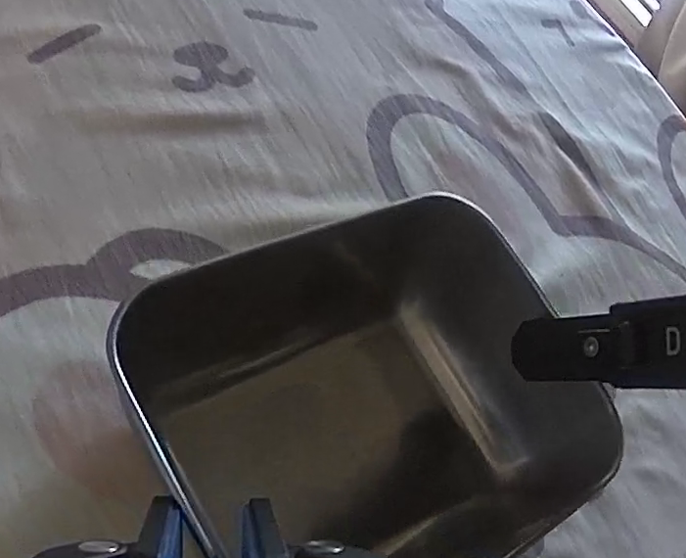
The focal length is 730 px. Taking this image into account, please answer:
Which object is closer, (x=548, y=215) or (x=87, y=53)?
(x=87, y=53)

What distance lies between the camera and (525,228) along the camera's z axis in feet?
1.057

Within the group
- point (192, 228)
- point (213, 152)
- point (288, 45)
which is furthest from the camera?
point (288, 45)

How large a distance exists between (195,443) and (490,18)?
0.314m

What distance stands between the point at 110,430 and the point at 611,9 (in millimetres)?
2515

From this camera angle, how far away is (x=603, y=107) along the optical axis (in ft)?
1.359

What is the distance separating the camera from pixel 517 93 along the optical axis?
0.377 meters

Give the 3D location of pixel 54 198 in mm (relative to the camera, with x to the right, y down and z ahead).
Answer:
(-96, -28, 232)

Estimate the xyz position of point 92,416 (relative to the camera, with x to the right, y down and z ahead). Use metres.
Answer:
(-0.072, 0.040, 0.201)

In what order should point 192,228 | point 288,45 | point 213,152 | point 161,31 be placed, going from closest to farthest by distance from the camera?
1. point 192,228
2. point 213,152
3. point 161,31
4. point 288,45

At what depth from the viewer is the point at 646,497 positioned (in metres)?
0.278

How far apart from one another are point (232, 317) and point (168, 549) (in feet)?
0.349

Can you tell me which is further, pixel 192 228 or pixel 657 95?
pixel 657 95

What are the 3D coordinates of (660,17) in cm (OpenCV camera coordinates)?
(104.8, -84.8, 211.0)

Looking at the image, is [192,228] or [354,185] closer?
[192,228]

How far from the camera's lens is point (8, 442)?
0.186 meters

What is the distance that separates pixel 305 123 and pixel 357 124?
0.025 metres

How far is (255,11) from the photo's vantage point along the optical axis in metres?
0.324

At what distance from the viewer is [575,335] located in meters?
0.197

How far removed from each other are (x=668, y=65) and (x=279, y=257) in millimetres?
2229

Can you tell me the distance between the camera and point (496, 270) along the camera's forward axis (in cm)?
23.4

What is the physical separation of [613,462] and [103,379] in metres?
0.155

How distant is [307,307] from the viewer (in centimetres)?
22.8
